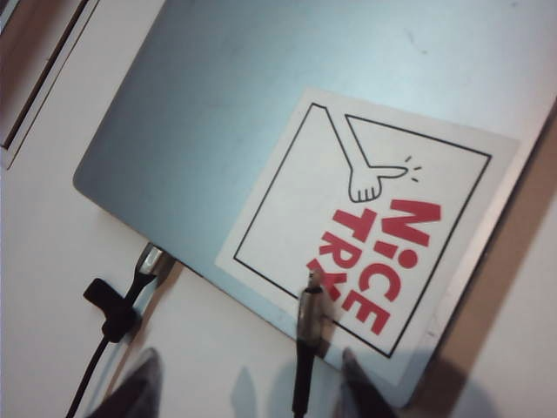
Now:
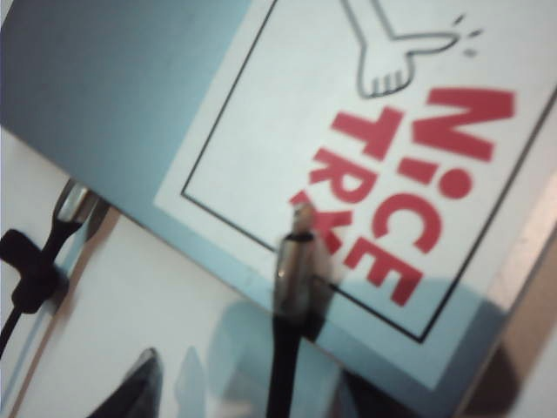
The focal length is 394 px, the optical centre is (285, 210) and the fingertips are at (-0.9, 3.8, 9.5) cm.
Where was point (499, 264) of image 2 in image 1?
[434, 309]
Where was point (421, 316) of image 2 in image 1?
[389, 341]
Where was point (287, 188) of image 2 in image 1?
[305, 257]
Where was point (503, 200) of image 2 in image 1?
[435, 270]
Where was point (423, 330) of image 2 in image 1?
[390, 350]
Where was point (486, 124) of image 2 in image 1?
[425, 224]
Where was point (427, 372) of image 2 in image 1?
[393, 376]
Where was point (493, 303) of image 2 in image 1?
[430, 333]
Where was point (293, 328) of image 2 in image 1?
[309, 349]
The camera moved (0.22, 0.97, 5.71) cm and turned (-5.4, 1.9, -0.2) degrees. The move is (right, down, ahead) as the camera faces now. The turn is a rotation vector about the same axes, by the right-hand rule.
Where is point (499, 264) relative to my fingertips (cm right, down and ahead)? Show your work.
Same point in image 1: (434, 309)
Lens distortion: small
With the camera's turn undone = (434, 309) rotated by (5.4, -1.9, 0.2) degrees = (416, 270)
Disparity in x = 416 - 499 = -83 px
Pixels from centre = 416 - 285 = 131 px
Depth = (focal length * move right - pixels from centre * move ahead) / disparity = (394 * 0.22 - 131 * 5.71) / (-83) = (86.68 - 748.01) / (-83) = -661.33 / (-83) = 8.0 cm
Right of the camera = (x - centre x) * depth / focal length = (499 - 285) * 8.0 / 394 = 4.3 cm
Down from the camera = (y - centre y) * depth / focal length = (264 - 210) * 8.0 / 394 = 1.1 cm
From the fingertips = (right, down, depth) - fingertips = (4.3, 1.1, 8.0) - (-0.9, 3.8, 9.5) = (5.2, -2.7, -1.5) cm
Between the fingers? no
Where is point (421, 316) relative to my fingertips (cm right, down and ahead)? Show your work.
Same point in image 1: (389, 341)
Lens distortion: small
With the camera's turn undone = (389, 341) rotated by (5.4, -1.9, 0.2) degrees = (372, 300)
Disparity in x = 372 - 421 = -49 px
Pixels from centre = 372 - 285 = 87 px
Depth = (focal length * move right - pixels from centre * move ahead) / disparity = (394 * 0.22 - 87 * 5.71) / (-49) = (86.68 - 496.77) / (-49) = -410.09 / (-49) = 8.4 cm
Right of the camera = (x - centre x) * depth / focal length = (421 - 285) * 8.4 / 394 = 2.9 cm
Down from the camera = (y - centre y) * depth / focal length = (316 - 210) * 8.4 / 394 = 2.3 cm
From the fingertips = (right, down, depth) - fingertips = (2.9, 2.3, 8.4) - (-0.9, 3.8, 9.5) = (3.8, -1.5, -1.1) cm
Between the fingers? no
